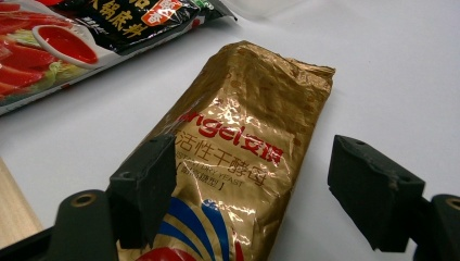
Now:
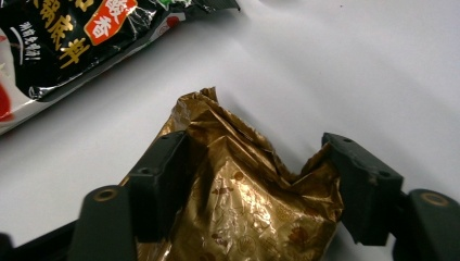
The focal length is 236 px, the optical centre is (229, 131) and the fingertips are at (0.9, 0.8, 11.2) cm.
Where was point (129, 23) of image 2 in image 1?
[176, 15]
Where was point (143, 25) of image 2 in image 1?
[185, 17]
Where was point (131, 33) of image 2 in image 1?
[178, 20]
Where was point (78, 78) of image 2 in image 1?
[144, 42]
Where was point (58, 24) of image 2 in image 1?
[119, 16]
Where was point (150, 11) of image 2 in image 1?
[187, 12]
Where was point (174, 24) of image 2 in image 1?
[195, 26]
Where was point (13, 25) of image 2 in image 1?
[77, 17]
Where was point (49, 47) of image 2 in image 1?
[112, 29]
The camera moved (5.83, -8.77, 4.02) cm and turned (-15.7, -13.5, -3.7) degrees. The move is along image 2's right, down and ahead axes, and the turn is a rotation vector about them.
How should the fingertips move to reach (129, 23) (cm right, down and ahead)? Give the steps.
Match in image 1: (176, 15)
Lens distortion: small
Without the rotation = (176, 15) rotated by (15.7, 13.5, 3.7) degrees = (239, -78)
Shift in x = 239 - 129 = 110 px
Pixels from centre = 239 - 229 = 10 px
Depth = (focal length · move right - pixels from centre · move ahead) / shift = (236 · 5.83 - 10 · 4.02) / 110 = (1375.88 - 40.2) / 110 = 1335.68 / 110 = 12.1 cm
Right of the camera = (x - centre x) · depth / focal length = (129 - 229) · 12.1 / 236 = -5.1 cm
Down from the camera = (y - centre y) · depth / focal length = (23 - 131) · 12.1 / 236 = -5.5 cm
From the fingertips = (right, down, depth) - fingertips = (-5.1, -5.5, 12.1) - (0.9, 0.8, 11.2) = (-6.0, -6.3, 0.9) cm
Between the fingers? no
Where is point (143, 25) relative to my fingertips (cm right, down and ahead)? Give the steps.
Match in image 1: (185, 17)
Lens distortion: small
Without the rotation = (185, 17) rotated by (15.7, 13.5, 3.7) degrees = (249, -77)
Shift in x = 249 - 143 = 106 px
Pixels from centre = 249 - 229 = 20 px
Depth = (focal length · move right - pixels from centre · move ahead) / shift = (236 · 5.83 - 20 · 4.02) / 106 = (1375.88 - 80.4) / 106 = 1295.48 / 106 = 12.2 cm
Right of the camera = (x - centre x) · depth / focal length = (143 - 229) · 12.2 / 236 = -4.4 cm
Down from the camera = (y - centre y) · depth / focal length = (25 - 131) · 12.2 / 236 = -5.5 cm
From the fingertips = (right, down, depth) - fingertips = (-4.4, -5.5, 12.2) - (0.9, 0.8, 11.2) = (-5.3, -6.3, 1.0) cm
Between the fingers? no
